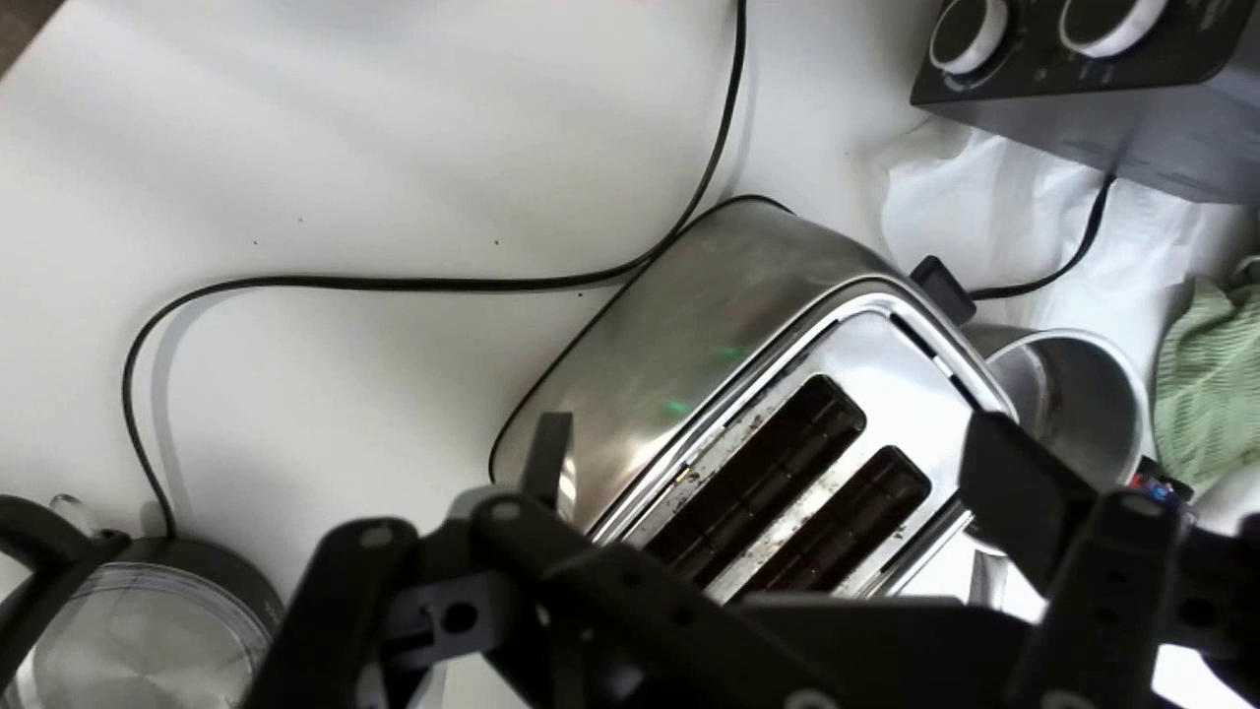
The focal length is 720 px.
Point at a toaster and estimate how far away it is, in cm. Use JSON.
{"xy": [772, 382], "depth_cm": 30.0}
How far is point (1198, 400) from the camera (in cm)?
56.3
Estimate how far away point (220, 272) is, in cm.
41.9
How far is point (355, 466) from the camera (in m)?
0.462
